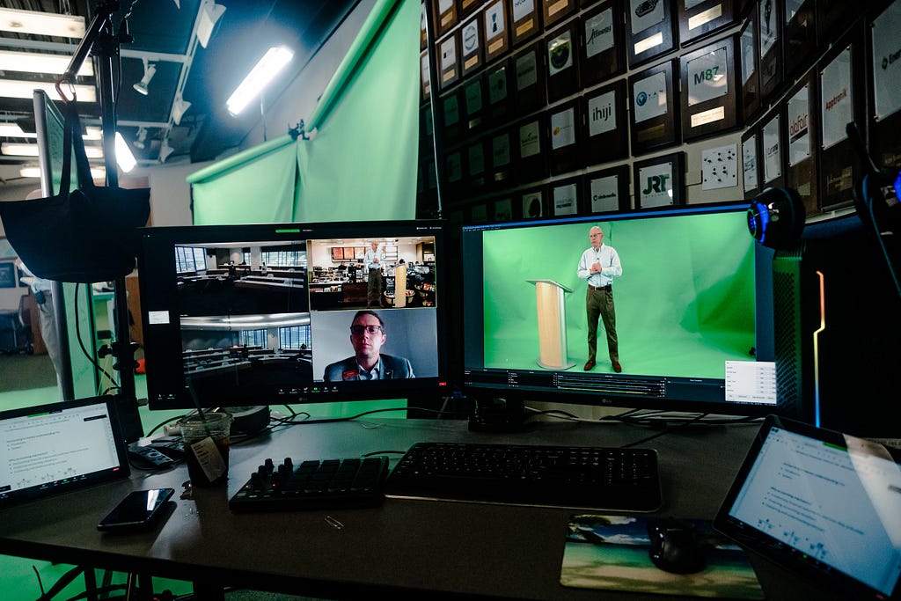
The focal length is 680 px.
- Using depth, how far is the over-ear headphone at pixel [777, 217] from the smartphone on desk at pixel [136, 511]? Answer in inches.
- Best guess: 43.1 in.
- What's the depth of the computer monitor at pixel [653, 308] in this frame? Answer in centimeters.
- Approximately 133.1 cm.
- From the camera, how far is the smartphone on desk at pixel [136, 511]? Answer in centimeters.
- About 108.2 cm.
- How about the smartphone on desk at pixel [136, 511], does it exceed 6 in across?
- Nope
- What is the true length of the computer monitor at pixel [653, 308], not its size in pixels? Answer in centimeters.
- Roughly 60.9 cm at its longest.
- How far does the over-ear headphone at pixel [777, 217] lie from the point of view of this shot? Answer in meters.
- Depth: 1.027 m.
